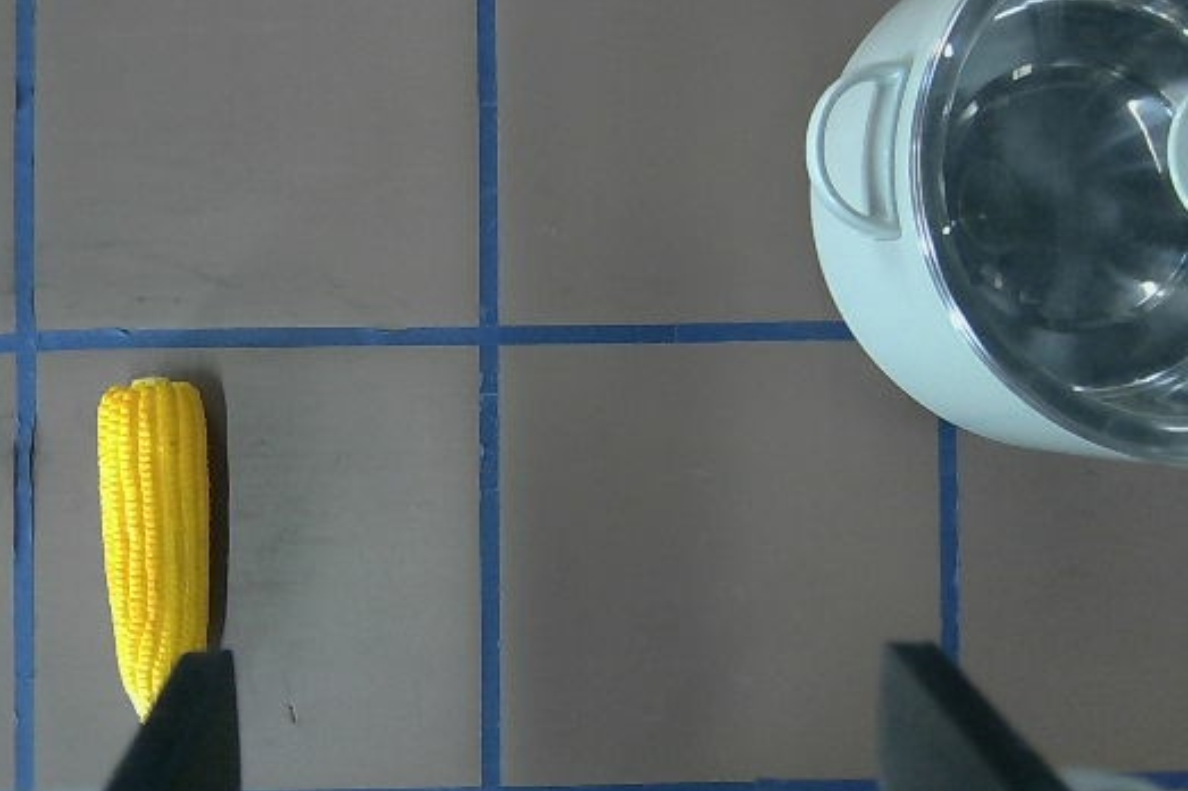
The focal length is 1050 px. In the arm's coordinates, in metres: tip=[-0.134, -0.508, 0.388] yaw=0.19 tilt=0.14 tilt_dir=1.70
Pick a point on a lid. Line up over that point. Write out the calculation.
Lid: pixel (1048, 155)
Going straight down, the gripper lands at: (486, 430)
Gap right in the image: about 0.268 m
Gap up in the image: about 0.134 m
Image right, in the arm's axes = (cos(yaw), sin(yaw)) = (cos(0.19), sin(0.19)) = (0.982, 0.189)
Image up, in the arm's axes = (-sin(yaw), cos(yaw)) = (-0.189, 0.982)
Move = gap right * image right + gap up * image up = 0.268 * (0.982, 0.189) + 0.134 * (-0.189, 0.982) = (0.238, 0.182) m
Target = tip + move = (-0.134, -0.508) + (0.238, 0.182) = (0.104, -0.326) m
Distance to move = sqrt(0.238^2 + 0.182^2) = 0.300 m
Lined up to begin with (within 0.02 m)? 0.300 >= 0.02, so no
